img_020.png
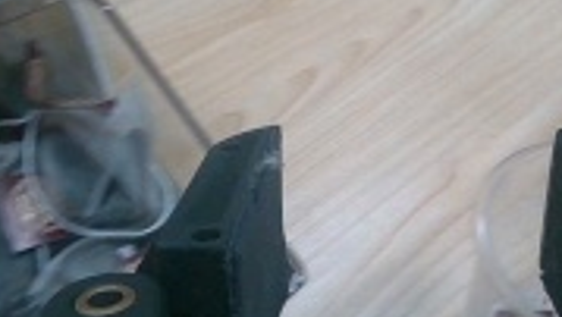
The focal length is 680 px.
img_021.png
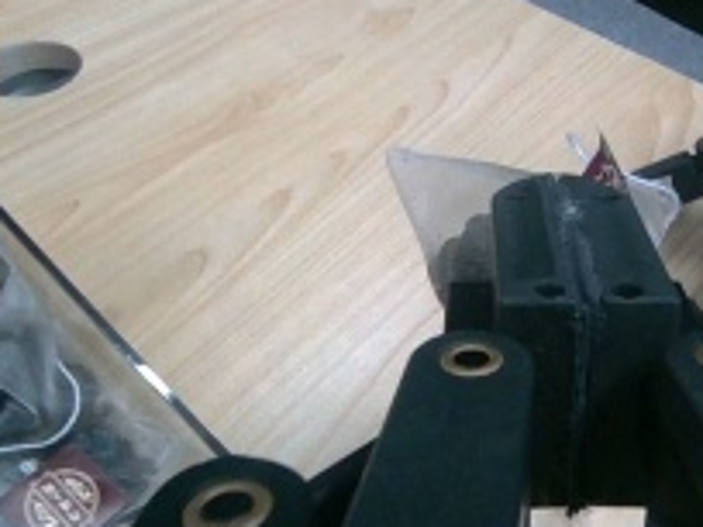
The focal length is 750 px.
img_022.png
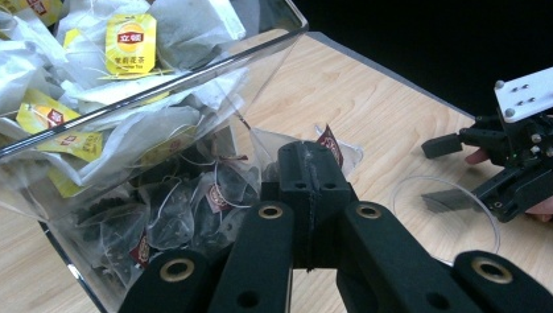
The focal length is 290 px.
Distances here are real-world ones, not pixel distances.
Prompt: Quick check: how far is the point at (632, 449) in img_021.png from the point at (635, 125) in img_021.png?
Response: 34.3 centimetres.

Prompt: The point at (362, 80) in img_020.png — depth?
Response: 34.8 centimetres.

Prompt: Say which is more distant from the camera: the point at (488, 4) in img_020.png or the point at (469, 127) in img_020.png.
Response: The point at (488, 4) in img_020.png.

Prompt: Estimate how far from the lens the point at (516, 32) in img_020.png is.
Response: 37.7 centimetres.

